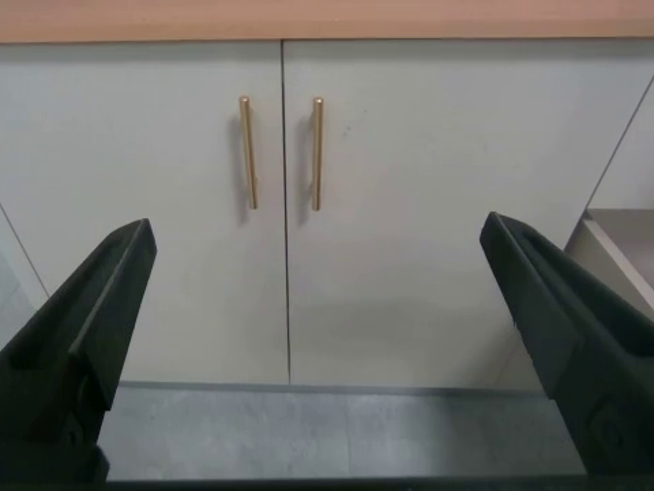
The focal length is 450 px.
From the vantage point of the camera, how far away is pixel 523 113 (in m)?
0.519

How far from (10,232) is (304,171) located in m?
0.442

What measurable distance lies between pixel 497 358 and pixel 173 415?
657 mm

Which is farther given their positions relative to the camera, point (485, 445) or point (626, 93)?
point (485, 445)

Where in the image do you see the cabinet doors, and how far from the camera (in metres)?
[294,205], 0.589 metres

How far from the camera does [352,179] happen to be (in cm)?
56.6

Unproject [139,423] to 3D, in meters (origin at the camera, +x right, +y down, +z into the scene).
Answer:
(-0.395, 0.373, 0.882)

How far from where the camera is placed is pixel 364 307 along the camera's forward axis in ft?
2.390

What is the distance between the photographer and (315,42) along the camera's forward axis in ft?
1.487

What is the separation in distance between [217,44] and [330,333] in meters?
0.496

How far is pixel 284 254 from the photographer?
0.645 meters

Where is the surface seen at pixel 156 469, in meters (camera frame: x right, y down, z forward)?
(-0.335, 0.438, 0.820)

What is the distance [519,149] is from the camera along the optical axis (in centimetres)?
54.9

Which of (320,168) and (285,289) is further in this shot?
(285,289)

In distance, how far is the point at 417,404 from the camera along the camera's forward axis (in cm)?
96.3

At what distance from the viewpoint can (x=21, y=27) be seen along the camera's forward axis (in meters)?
0.421

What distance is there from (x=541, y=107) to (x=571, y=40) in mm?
73
